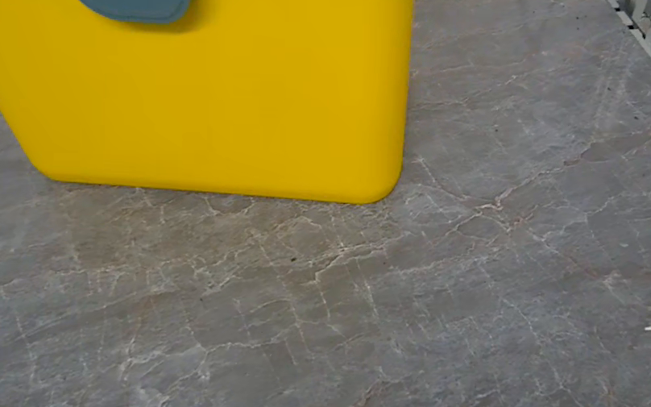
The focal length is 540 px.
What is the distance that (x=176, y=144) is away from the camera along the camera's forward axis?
0.879 feet

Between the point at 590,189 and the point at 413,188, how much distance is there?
0.315 ft

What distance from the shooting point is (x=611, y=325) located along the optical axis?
22.6 cm

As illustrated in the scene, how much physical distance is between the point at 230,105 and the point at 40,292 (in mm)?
121

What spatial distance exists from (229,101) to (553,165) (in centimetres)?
18.1

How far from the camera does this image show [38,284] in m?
0.27

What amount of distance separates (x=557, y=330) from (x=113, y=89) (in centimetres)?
21.7

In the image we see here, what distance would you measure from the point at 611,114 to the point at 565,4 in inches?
5.81

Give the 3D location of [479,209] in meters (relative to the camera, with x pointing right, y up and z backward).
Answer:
(0.083, -0.003, -0.280)

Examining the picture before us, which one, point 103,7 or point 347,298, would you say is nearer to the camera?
point 103,7

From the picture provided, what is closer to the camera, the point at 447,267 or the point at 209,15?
the point at 209,15

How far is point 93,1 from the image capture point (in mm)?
214

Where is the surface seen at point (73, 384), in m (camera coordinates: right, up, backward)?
(-0.101, -0.069, -0.229)

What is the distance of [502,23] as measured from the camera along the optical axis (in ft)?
1.39

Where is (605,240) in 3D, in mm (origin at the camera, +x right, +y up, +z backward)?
(141, -17, -259)

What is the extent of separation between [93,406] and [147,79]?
127mm

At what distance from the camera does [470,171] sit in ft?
0.99

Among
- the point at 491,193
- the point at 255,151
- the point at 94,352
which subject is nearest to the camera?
the point at 94,352

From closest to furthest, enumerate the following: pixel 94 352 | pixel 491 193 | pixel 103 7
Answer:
pixel 103 7 → pixel 94 352 → pixel 491 193

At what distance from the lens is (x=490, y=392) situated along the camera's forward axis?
21.0cm

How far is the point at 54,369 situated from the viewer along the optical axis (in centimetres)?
23.5

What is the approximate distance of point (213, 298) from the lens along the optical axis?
252 mm
